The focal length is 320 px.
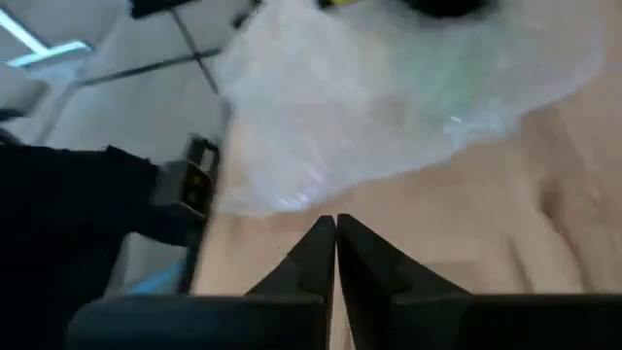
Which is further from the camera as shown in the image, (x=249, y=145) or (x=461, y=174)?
(x=249, y=145)

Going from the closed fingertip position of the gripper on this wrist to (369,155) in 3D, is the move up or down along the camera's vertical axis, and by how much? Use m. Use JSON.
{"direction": "up", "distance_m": 0.037}

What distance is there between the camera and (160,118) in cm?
162.2

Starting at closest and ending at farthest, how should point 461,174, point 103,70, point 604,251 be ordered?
1. point 604,251
2. point 461,174
3. point 103,70

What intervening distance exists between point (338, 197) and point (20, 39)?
3163 mm

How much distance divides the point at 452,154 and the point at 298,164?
0.136 m

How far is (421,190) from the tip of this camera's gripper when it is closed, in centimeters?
16.4

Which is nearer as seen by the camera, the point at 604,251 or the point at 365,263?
the point at 365,263

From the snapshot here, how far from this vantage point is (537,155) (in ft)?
0.780

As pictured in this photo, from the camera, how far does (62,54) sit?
2.423m

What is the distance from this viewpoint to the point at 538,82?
10.59 inches

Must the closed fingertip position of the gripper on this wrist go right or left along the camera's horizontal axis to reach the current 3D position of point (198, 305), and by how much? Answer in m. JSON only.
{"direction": "left", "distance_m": 0.022}

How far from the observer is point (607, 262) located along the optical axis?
0.192 meters

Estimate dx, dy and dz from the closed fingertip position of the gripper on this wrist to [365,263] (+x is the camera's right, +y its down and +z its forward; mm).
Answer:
(2, 2, -37)

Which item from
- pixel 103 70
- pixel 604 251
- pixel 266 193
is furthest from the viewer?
pixel 103 70

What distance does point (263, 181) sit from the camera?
0.306m

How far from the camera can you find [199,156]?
0.315 meters

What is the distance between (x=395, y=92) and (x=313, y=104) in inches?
3.35

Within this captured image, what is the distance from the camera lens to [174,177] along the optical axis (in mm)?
274

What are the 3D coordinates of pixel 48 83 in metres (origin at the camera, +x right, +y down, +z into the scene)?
(-1.889, -0.669, 2.256)

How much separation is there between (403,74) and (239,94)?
19.5cm

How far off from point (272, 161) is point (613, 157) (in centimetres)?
26.9

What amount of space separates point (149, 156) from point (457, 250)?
155.7cm

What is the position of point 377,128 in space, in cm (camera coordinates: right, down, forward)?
(6.4, -4.4, 29.6)

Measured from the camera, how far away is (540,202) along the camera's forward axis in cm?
22.0

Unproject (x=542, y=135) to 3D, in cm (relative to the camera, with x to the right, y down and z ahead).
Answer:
(18.3, -3.1, 24.4)

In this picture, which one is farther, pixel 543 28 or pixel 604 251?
pixel 543 28
